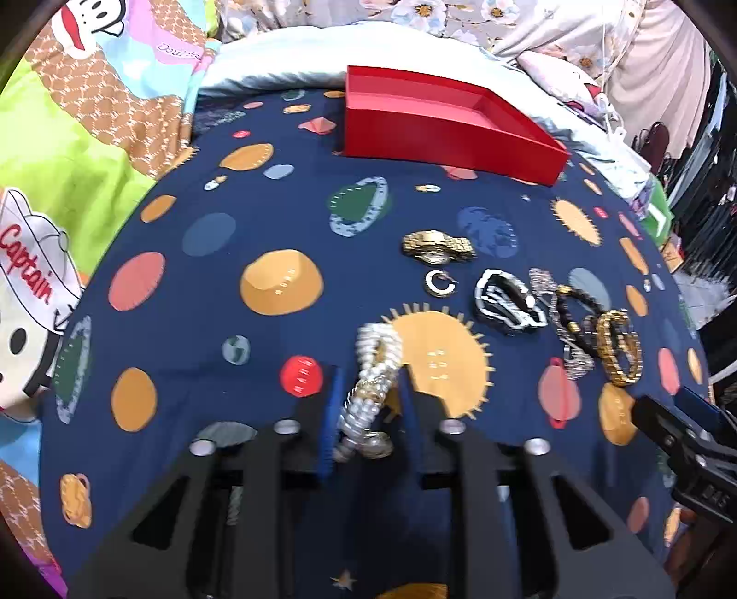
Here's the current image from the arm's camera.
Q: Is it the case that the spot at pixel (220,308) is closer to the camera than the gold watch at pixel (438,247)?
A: yes
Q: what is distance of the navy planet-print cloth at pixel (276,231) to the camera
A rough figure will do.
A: about 17 centimeters
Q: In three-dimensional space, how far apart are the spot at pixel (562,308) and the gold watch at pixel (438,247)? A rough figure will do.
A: about 10 centimeters
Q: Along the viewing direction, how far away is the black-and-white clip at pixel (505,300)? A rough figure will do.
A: about 15 centimeters
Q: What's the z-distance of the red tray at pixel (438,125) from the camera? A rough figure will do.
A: about 21 centimeters
